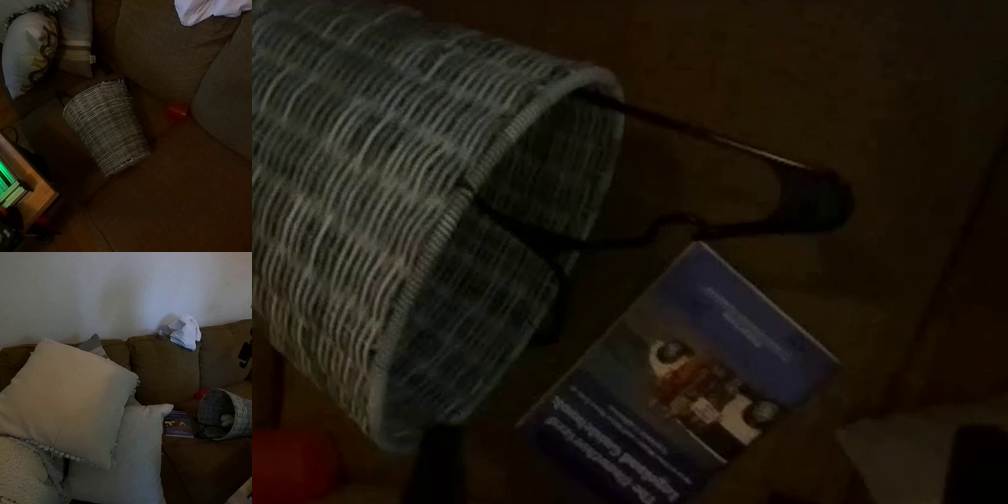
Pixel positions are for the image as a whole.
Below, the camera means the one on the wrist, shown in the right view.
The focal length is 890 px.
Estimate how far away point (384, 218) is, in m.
0.490
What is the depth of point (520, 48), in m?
0.558
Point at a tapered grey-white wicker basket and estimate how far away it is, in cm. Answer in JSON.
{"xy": [345, 186], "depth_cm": 50.2}
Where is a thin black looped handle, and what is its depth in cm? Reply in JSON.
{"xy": [813, 201], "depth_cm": 60.7}
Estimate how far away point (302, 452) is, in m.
0.816
